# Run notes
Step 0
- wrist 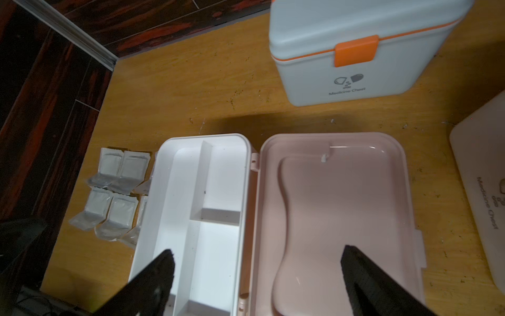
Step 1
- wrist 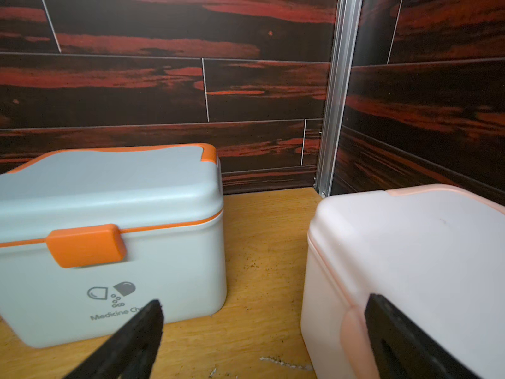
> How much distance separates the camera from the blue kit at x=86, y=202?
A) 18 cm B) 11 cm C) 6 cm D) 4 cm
A)
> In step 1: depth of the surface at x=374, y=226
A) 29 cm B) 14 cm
B)
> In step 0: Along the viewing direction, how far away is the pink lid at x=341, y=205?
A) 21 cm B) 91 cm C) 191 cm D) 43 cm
A)
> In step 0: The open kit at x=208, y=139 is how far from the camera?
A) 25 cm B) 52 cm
A)
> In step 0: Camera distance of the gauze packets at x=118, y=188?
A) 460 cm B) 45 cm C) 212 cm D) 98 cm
B)
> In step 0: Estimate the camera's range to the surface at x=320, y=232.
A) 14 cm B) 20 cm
B)
